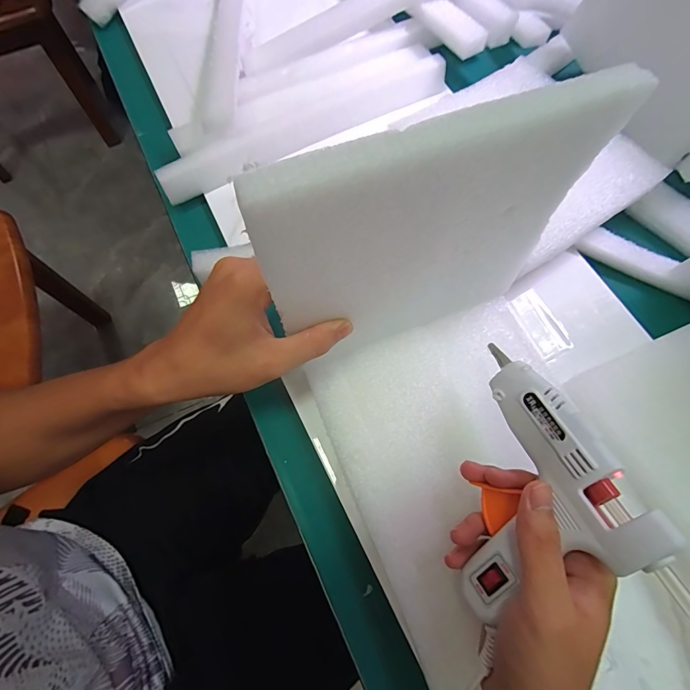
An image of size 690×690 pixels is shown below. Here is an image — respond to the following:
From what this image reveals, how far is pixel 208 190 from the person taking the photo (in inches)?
15.18

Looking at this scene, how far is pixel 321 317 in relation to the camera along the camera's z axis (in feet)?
0.83

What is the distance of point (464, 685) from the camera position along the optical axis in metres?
0.23

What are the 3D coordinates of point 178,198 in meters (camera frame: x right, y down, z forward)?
(-0.158, -0.139, 0.376)

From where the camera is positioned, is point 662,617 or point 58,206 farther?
point 58,206

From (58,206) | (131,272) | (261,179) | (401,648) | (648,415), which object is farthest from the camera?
(58,206)

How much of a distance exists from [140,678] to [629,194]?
602 mm

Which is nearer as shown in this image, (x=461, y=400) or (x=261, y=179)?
(x=261, y=179)

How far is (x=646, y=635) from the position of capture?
0.867ft

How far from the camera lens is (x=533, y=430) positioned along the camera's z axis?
22.4 cm

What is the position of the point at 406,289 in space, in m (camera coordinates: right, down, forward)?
(0.041, -0.037, 0.266)

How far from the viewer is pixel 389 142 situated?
0.15m

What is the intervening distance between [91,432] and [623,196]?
18.50 inches

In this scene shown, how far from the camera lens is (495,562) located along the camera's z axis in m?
0.22

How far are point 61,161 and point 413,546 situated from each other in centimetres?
190.7

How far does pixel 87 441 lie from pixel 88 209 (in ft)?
4.52

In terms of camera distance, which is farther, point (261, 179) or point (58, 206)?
point (58, 206)

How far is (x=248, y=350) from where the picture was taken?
23.4cm

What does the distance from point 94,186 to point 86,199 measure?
0.06 m

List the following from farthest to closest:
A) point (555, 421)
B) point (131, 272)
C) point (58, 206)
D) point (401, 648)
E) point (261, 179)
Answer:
point (58, 206)
point (131, 272)
point (401, 648)
point (555, 421)
point (261, 179)

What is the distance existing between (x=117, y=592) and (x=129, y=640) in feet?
0.14

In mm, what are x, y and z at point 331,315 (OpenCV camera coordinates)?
(-9, -19, 255)

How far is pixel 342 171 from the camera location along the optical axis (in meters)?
0.15
